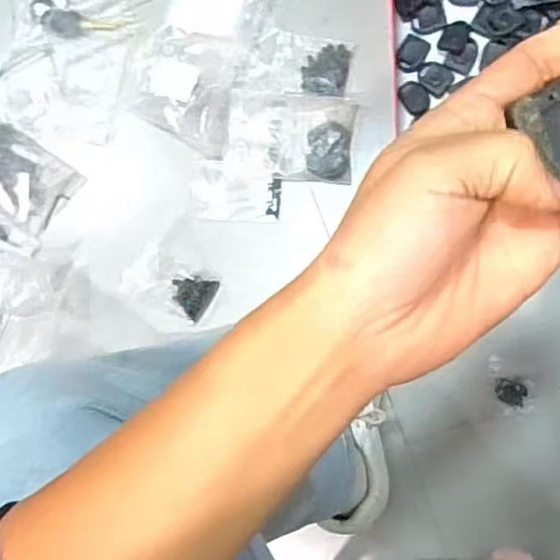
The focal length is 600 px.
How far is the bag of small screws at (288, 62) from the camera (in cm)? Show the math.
Endpoints: (245, 58), (349, 79)
True size ≈ 12.1 cm
Apparent size = √((349 - 245)² + (79 - 58)²) = 106 px
Distance from the camera = focal length × true size / apparent size = 600 × 12.1 / 106 = 68.5 cm
